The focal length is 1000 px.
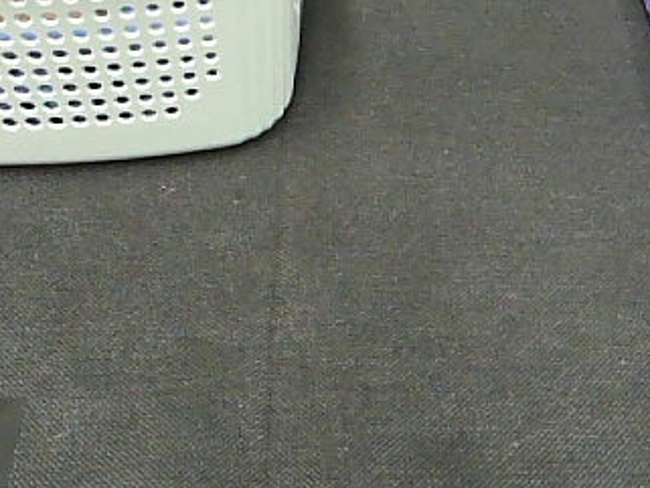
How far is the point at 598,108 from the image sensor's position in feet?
1.560

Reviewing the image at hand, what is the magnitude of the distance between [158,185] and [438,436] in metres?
0.174

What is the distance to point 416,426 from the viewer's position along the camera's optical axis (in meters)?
0.381

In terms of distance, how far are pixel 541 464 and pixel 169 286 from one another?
0.167m

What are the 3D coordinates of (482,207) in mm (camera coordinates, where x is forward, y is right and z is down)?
(443, 70, -16)

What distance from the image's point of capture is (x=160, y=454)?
38.0 cm

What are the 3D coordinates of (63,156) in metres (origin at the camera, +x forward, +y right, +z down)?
(0.458, -0.120, -0.040)

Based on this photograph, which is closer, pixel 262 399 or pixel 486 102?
pixel 262 399

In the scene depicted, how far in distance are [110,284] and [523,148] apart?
0.196 m

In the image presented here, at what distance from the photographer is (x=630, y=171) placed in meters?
0.452

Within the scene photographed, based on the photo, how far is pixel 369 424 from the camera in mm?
383

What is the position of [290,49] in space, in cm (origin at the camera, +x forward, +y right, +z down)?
(44.5, -1.5, -8.7)

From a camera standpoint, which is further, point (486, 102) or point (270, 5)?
point (486, 102)

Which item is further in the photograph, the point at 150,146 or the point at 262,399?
the point at 150,146

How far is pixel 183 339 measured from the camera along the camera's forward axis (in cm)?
41.0

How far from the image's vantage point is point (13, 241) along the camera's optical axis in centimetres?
44.4

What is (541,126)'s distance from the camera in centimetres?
46.9

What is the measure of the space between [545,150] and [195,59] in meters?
0.166

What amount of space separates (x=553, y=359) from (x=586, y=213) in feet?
0.249

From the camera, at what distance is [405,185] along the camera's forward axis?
1.482 ft

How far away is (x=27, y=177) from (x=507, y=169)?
0.730ft
